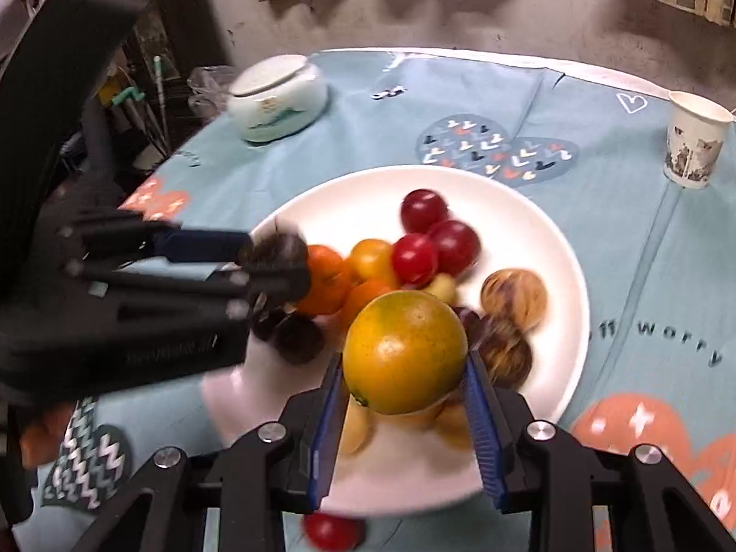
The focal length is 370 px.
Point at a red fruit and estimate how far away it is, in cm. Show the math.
Pixel: (424, 207)
Endpoints: (402, 223), (441, 196)
Size in the image = √((441 − 402)² + (223 − 196)²) = 47 px
Real size ≈ 3.4 cm
Depth = focal length × real size ÷ size in the image = 370 × 3.4 ÷ 47 = 26.8 cm
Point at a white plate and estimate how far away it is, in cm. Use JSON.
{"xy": [404, 471], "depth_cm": 17.5}
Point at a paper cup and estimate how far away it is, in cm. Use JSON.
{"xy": [699, 123], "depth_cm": 22.8}
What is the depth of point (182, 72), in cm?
116.0
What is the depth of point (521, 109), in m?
0.382
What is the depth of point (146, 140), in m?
1.950
